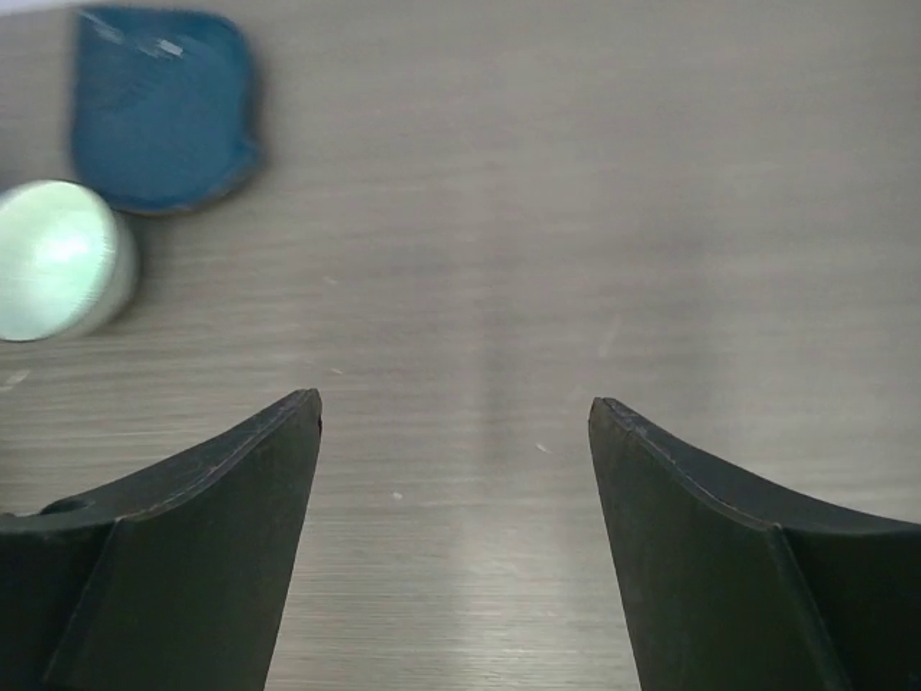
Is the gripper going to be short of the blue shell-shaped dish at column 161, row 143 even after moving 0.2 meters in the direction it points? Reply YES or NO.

YES

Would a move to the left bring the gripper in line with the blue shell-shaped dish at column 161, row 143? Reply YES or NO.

YES

